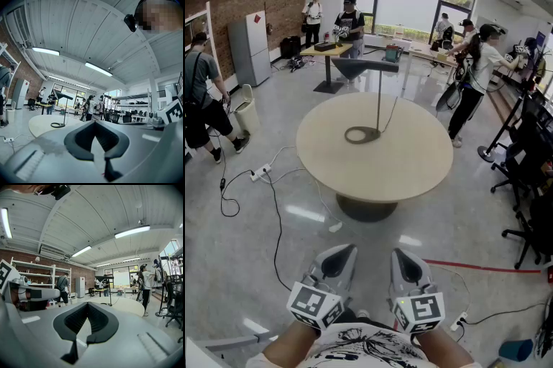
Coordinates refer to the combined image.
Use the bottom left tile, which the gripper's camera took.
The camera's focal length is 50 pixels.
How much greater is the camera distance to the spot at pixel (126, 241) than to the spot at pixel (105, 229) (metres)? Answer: About 0.49 m
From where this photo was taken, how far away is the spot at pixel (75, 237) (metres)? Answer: About 1.65 m
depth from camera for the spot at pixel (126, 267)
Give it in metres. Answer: About 4.29 m
